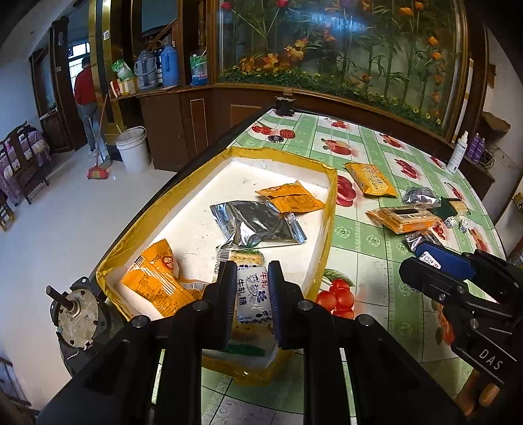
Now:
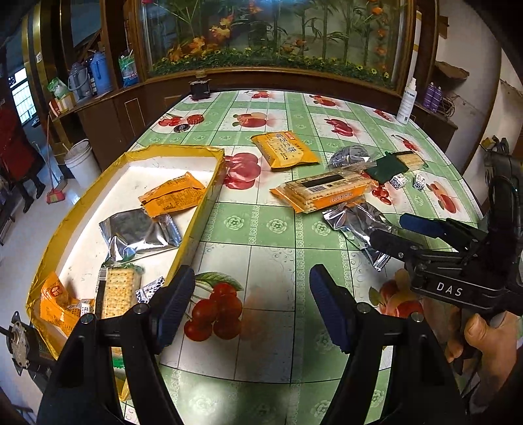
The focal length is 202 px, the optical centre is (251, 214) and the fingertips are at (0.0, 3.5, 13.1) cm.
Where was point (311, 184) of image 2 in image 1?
[399, 212]
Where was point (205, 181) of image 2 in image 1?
[313, 192]
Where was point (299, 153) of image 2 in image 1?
[385, 185]
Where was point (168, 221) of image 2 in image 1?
[292, 219]
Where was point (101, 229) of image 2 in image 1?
[215, 212]
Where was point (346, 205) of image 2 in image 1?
[421, 233]
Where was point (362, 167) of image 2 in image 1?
[428, 206]
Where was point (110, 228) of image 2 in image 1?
[232, 213]
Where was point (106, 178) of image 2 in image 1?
[212, 166]
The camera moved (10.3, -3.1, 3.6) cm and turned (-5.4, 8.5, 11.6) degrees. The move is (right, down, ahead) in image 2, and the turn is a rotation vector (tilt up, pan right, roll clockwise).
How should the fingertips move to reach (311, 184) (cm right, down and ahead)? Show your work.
In image 1: (399, 212)
Lens distortion: too large to triangulate
Estimated depth ≈ 22.5 cm
Right of the camera ≈ 7.0 cm
Down from the camera ≈ -3.4 cm
From the fingertips = (right, down, depth) - fingertips = (7.0, -3.4, 22.5) - (0.0, 3.5, 13.1) = (7.0, -6.9, 9.4) cm
Between the fingers? no
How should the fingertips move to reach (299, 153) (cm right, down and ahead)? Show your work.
In image 1: (385, 185)
Lens distortion: too large to triangulate
Estimated depth ≈ 28.7 cm
Right of the camera ≈ 7.2 cm
Down from the camera ≈ -9.2 cm
From the fingertips = (right, down, depth) - fingertips = (7.2, -9.2, 28.7) - (0.0, 3.5, 13.1) = (7.2, -12.7, 15.6) cm
Between the fingers? no
